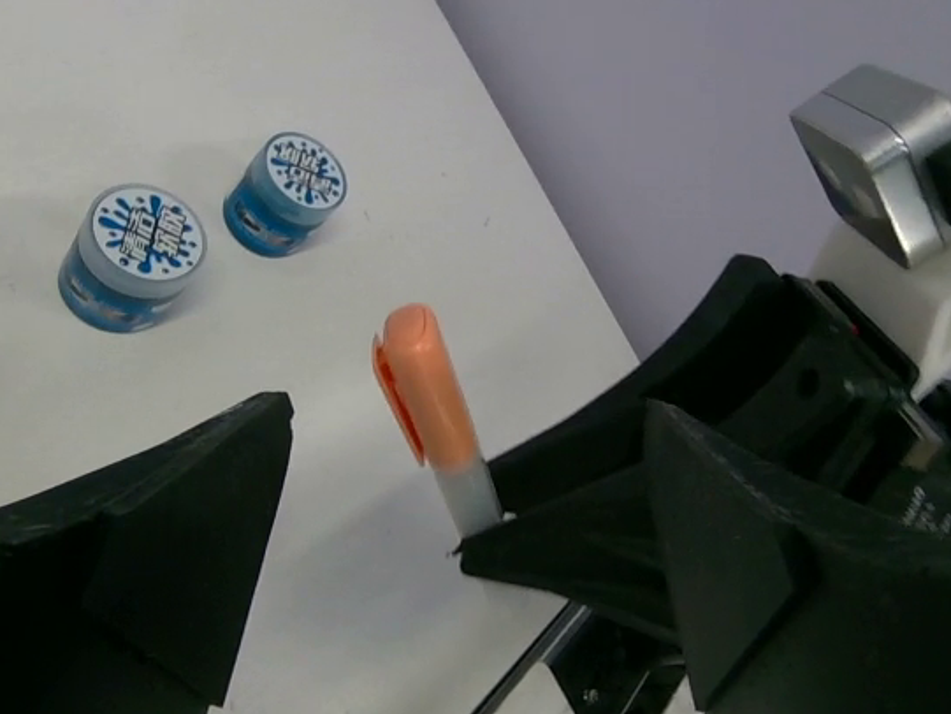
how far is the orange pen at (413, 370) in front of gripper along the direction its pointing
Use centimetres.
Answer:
2 centimetres
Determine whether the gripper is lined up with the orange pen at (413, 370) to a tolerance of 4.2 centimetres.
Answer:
Yep
